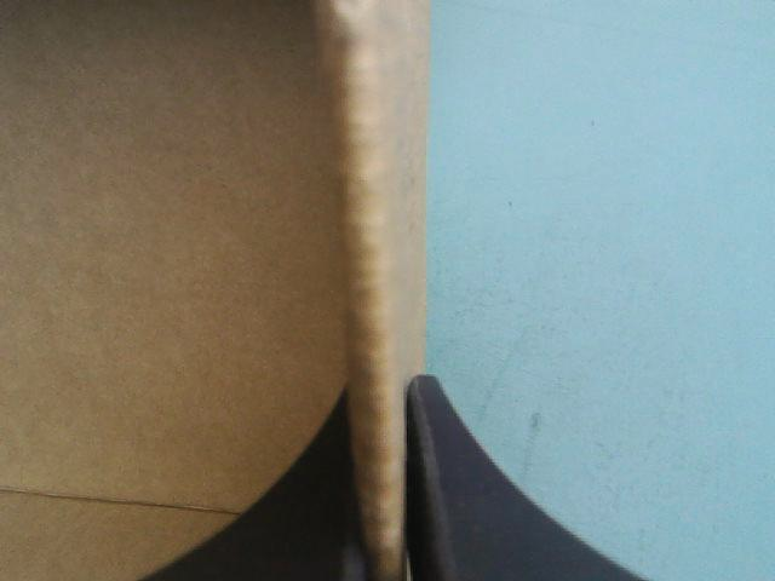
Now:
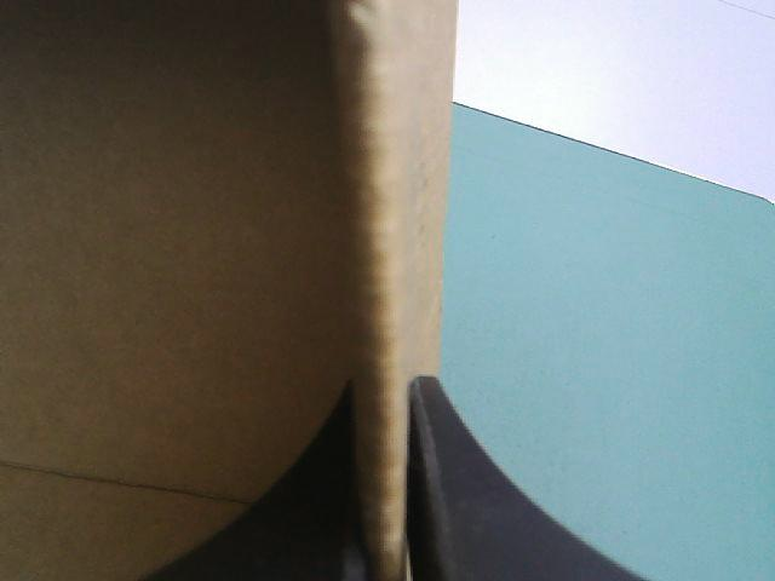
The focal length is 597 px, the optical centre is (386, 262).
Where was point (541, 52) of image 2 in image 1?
out of view
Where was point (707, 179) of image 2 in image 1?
out of view
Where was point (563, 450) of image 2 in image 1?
[658, 374]
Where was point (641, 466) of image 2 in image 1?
[764, 390]
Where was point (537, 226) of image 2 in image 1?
[628, 106]
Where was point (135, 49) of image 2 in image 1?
out of view
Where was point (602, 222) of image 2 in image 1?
[719, 90]
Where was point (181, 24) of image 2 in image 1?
out of view
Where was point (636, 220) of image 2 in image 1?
[768, 83]
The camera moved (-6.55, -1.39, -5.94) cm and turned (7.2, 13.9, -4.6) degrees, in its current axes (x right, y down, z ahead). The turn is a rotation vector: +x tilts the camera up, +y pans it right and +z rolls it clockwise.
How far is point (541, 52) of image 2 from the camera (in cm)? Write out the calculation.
In image 1: out of view, so can't triangulate
Estimated depth ~ 60.9 cm
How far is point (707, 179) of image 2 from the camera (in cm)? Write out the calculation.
In image 1: out of view, so can't triangulate
Estimated depth ~ 61.6 cm
